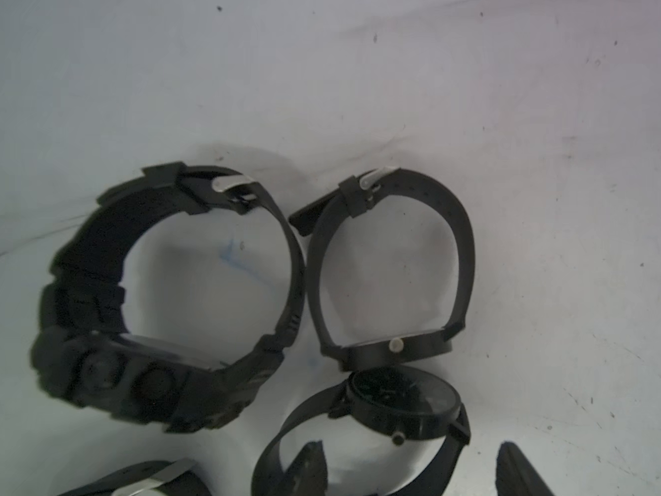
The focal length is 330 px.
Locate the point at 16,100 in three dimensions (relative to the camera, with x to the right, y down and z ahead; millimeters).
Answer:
(-118, -53, 165)

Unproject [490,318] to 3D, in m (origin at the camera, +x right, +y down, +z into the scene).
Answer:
(0.068, 0.028, 0.129)

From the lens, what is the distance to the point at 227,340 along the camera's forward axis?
0.471ft

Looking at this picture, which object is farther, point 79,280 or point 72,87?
point 72,87

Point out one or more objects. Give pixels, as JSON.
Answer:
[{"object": "watch", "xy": [401, 407]}]

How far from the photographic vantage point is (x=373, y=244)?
0.457ft

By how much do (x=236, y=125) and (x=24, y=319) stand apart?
0.349ft

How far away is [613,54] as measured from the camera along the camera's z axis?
0.132 m

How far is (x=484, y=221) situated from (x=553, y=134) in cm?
4.8

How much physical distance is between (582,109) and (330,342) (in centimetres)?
14.2

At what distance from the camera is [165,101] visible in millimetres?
157

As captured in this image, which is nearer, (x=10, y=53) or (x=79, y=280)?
(x=79, y=280)

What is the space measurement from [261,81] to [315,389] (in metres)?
0.121

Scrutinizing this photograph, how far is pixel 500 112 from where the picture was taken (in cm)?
13.7

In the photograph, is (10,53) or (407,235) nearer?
(407,235)

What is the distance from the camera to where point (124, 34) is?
16.3cm

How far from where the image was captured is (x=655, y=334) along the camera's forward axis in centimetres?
11.7

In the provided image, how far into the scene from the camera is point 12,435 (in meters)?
0.151
